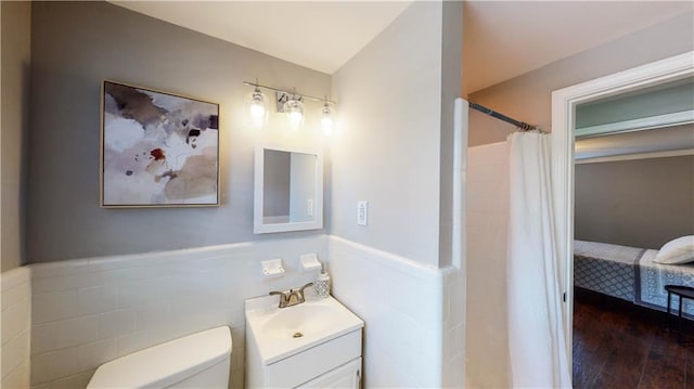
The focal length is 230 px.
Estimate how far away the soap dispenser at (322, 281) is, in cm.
152.8
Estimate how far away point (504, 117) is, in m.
1.31
